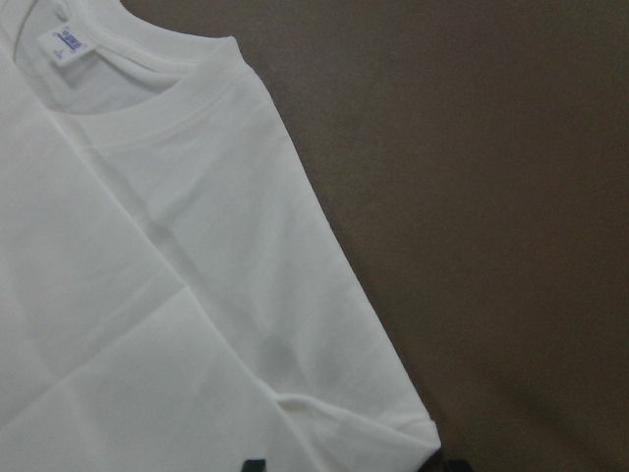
If I drew a straight line from point <123, 310> to point <560, 82>, how long would it be? Measure in meters. Number only.

0.214

For this image, determine the depth of point <353, 414>. Measure in meters. Number only.

0.162

From the camera, how far is point <560, 82>? Measure in meters. Number only.

0.201

Find the depth of point <532, 407>. Measure in meters. Number only.

0.156

What's the depth to point <56, 154>? Measure in meters. Number only.

0.230

Could you work out the distance between point <353, 414> and point <532, 407>? Measure in meters. Number only.

0.061

Distance between point <495, 306> and point <56, 154> please
Measure in meters. Number only.

0.218

